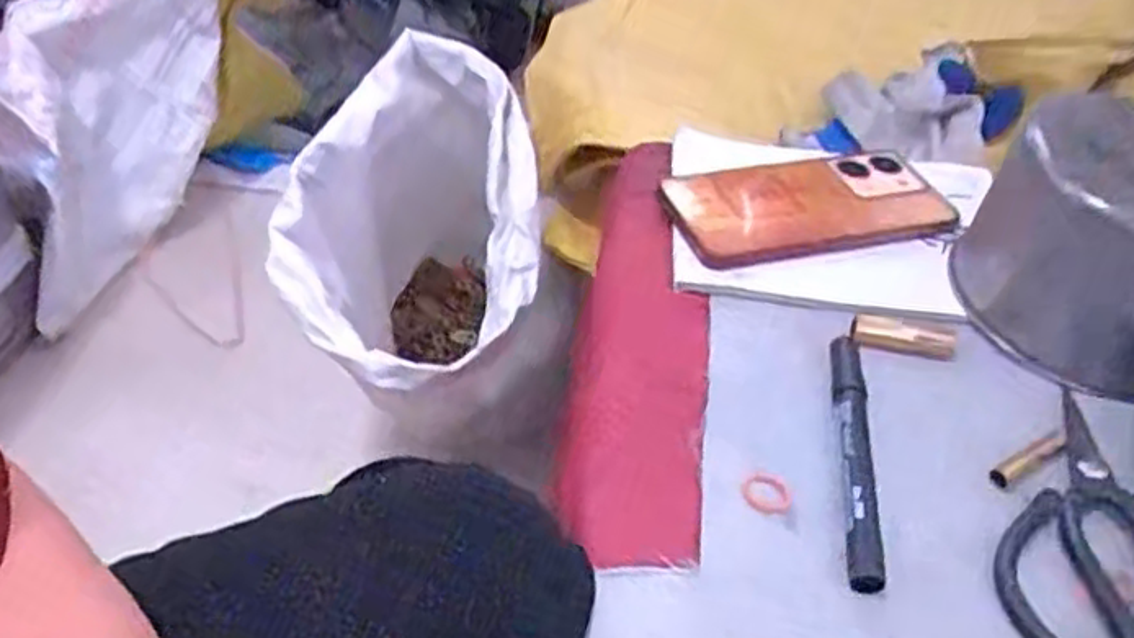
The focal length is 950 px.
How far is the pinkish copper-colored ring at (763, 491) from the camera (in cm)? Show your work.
Edge pixels: (741, 494), (790, 494)
Actual size across the view ≈ 2.1 cm
Size in the image = 790 − 741 = 49 px
Depth = focal length × actual size ÷ size in the image = 950 × 2.1 ÷ 49 = 40.7 cm
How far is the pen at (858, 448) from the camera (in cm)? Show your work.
Edge pixels: (844, 335), (867, 593)
Actual size across the view ≈ 11.5 cm
Size in the image = √((867 − 844)² + (593 − 335)²) = 259 px
Depth = focal length × actual size ÷ size in the image = 950 × 11.5 ÷ 259 = 42.2 cm
